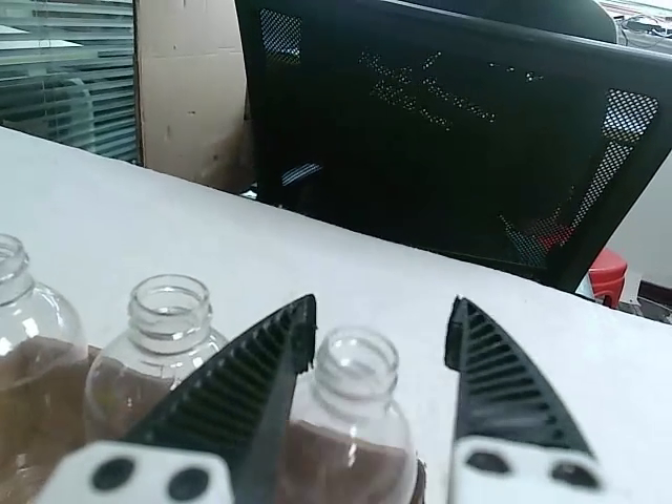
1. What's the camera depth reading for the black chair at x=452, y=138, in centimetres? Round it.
The black chair at x=452, y=138 sits about 55 cm away.
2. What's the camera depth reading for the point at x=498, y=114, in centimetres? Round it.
52 cm, roughly.
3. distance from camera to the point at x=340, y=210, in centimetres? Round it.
Somewhere near 66 cm.
